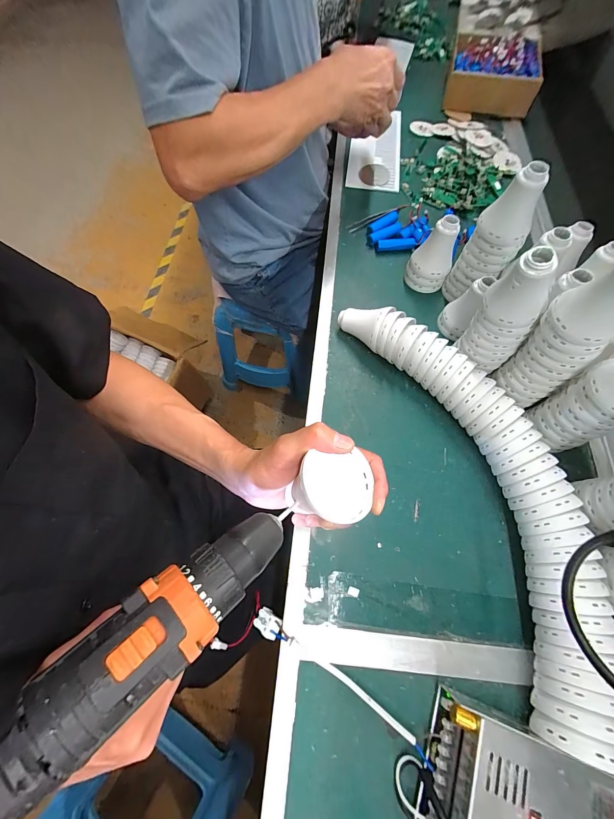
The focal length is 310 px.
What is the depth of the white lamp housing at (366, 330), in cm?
46.1
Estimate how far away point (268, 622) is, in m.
0.337
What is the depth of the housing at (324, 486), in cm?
26.5
